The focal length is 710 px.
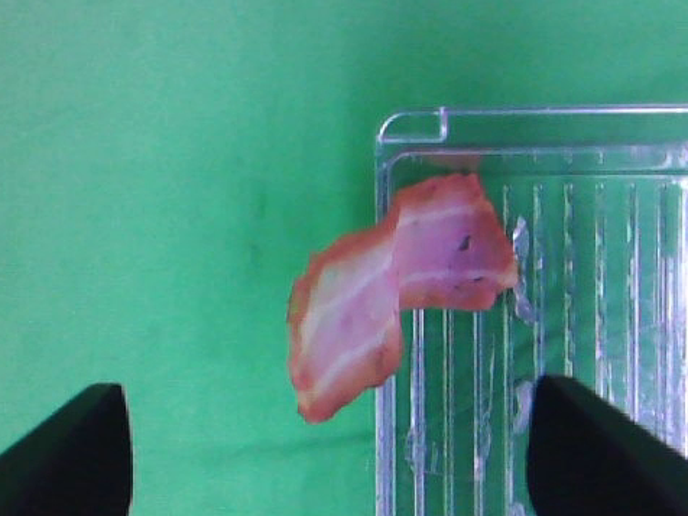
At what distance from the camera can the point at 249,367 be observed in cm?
26.8

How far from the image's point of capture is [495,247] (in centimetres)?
26.2

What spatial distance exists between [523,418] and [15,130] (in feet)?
0.710

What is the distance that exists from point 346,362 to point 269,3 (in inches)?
5.75

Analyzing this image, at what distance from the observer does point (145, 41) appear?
10.32 inches

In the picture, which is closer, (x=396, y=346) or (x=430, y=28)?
(x=396, y=346)

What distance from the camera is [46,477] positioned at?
0.287 ft

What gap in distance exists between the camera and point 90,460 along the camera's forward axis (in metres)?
0.100

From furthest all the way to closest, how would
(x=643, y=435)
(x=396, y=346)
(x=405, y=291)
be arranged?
(x=405, y=291), (x=396, y=346), (x=643, y=435)

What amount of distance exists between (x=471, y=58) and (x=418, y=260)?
0.078m

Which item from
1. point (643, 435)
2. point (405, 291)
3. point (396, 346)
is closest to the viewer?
point (643, 435)

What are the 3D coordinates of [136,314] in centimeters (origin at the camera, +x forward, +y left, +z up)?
(26.6, 7.8, -2.1)

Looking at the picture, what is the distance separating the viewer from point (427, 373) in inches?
10.53

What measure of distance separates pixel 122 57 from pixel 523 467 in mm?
213

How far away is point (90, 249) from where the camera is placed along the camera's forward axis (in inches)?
10.44

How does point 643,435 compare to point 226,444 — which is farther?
point 226,444

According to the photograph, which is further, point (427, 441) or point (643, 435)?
point (427, 441)

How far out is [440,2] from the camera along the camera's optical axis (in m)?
0.262

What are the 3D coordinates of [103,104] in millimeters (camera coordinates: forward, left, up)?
(263, 89, 57)

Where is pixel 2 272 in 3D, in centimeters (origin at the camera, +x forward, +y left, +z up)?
(26.5, 12.8, -0.5)

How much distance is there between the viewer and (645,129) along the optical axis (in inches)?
10.34

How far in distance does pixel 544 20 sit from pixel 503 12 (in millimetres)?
15

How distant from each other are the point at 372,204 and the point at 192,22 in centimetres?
9.5
